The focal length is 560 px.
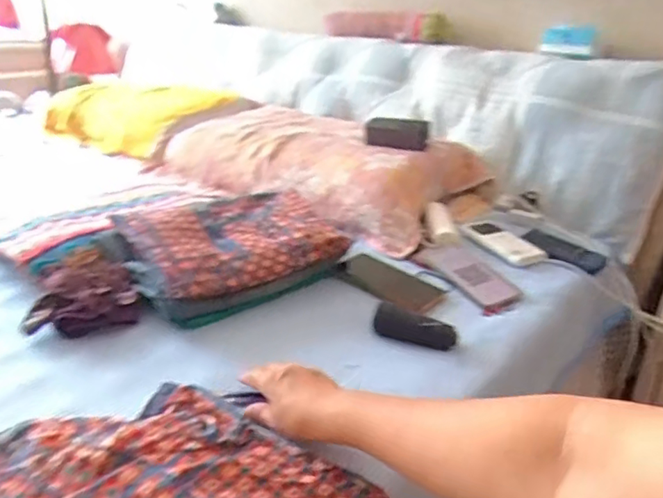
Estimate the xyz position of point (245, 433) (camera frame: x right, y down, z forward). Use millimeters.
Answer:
(-80, 171, 517)

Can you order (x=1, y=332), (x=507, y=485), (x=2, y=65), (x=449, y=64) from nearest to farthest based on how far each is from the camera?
(x=507, y=485) → (x=1, y=332) → (x=449, y=64) → (x=2, y=65)

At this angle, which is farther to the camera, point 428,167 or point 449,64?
point 449,64

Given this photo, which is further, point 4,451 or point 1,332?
point 1,332

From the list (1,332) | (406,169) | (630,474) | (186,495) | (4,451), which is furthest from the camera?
(406,169)

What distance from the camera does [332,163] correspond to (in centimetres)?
109.7

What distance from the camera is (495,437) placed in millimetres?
364

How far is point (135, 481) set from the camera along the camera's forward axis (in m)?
0.46

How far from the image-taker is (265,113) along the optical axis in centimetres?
131.6

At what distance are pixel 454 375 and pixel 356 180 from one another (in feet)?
1.54

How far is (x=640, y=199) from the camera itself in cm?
104.9

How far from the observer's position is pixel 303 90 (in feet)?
5.40

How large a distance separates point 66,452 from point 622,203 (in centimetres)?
100.5

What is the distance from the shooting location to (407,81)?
1.32 m

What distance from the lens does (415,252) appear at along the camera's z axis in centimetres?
94.4

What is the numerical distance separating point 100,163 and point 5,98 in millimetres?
1216

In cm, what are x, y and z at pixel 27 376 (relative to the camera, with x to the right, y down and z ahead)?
(-33.5, 14.0, 61.5)

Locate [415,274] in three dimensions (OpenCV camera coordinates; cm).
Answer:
(13.2, 4.0, 87.8)

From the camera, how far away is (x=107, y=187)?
132.0 cm

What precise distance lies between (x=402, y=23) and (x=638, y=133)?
2.338ft

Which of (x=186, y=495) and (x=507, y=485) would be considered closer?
(x=507, y=485)

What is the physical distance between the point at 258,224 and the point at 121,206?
262 mm

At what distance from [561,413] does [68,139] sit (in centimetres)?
154.3
